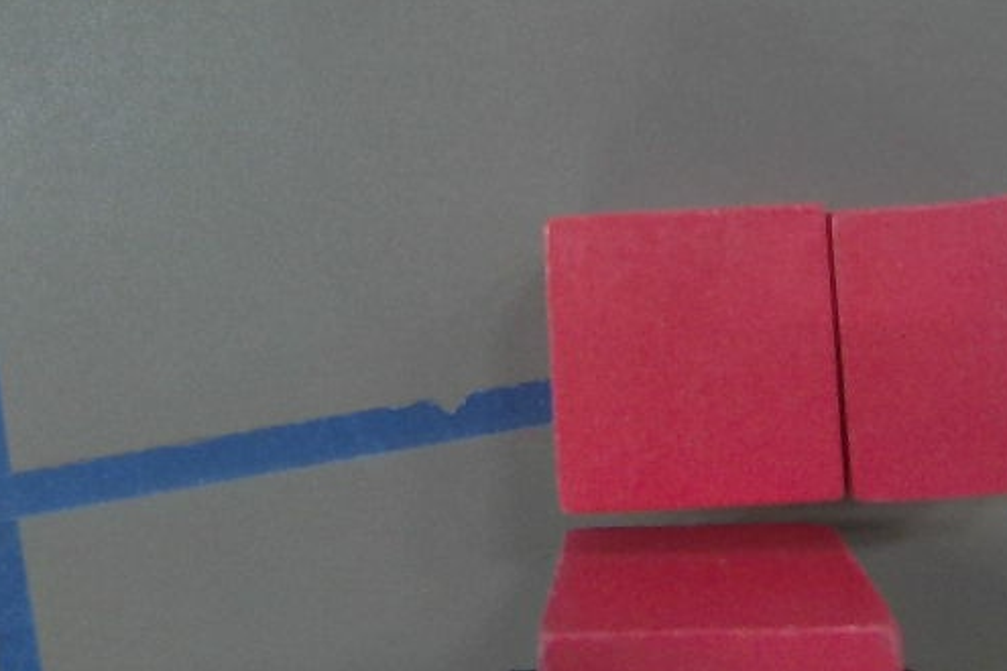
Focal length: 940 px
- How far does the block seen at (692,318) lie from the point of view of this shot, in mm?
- It's about 160 millimeters away.
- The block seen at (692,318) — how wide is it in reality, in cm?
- Something like 4.8 centimeters.
